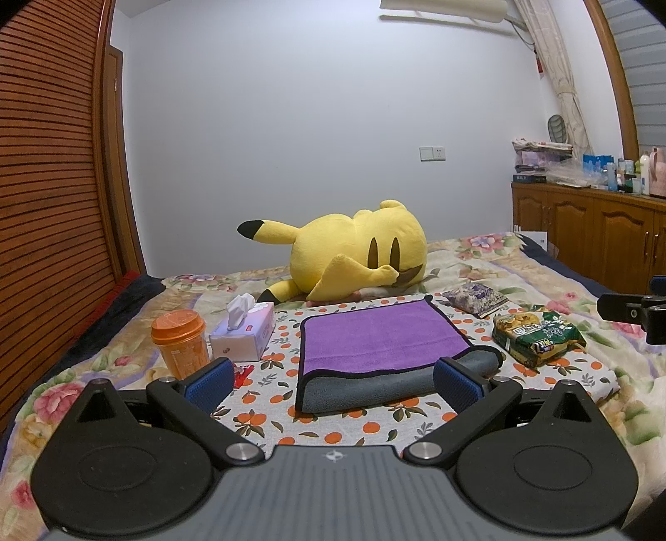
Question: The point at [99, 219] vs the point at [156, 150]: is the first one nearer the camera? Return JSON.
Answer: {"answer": true}

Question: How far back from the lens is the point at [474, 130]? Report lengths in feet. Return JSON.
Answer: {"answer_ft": 5.5}

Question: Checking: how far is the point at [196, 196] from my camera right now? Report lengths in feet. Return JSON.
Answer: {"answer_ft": 5.6}

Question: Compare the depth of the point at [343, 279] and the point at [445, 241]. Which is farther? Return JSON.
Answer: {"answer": "point at [445, 241]"}

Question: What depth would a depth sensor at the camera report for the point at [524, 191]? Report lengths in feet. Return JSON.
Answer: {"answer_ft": 5.4}

